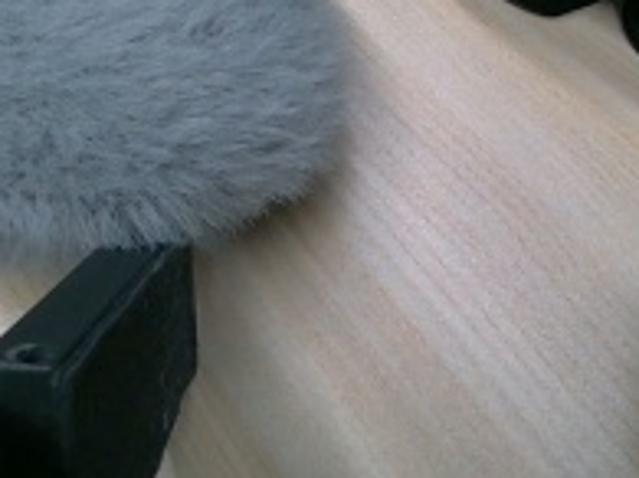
| depth reading for the point at (273, 315) | 11.1 centimeters |
| depth reading for the point at (578, 188) | 11.6 centimeters |
| depth reading for the point at (149, 93) | 8.6 centimeters |
| depth reading for the point at (198, 381) | 10.7 centimeters |
| depth reading for the point at (1, 217) | 8.8 centimeters |
| depth reading for the point at (444, 116) | 12.5 centimeters |
